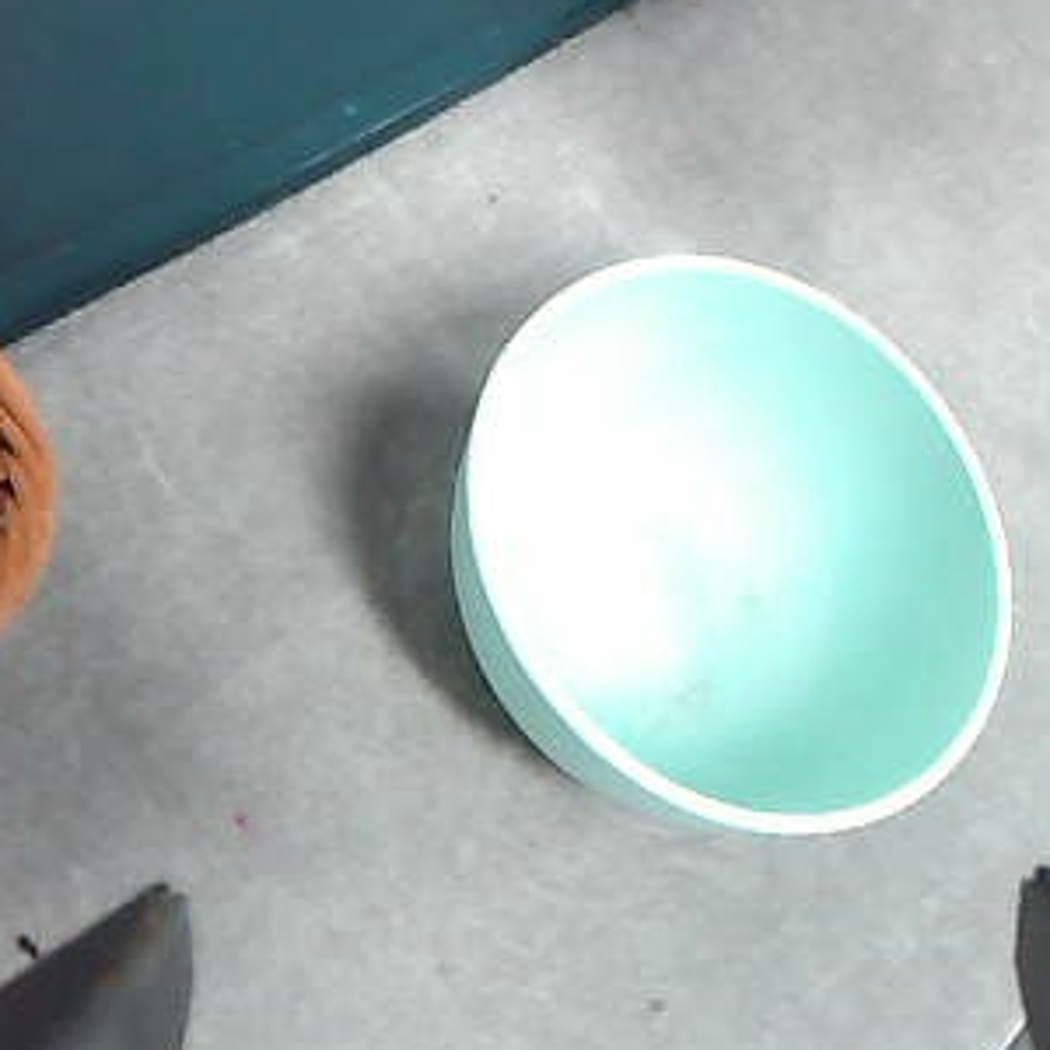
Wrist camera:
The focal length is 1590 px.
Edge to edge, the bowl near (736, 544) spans 12.0 centimeters.
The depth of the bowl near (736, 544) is 37.6 centimeters.
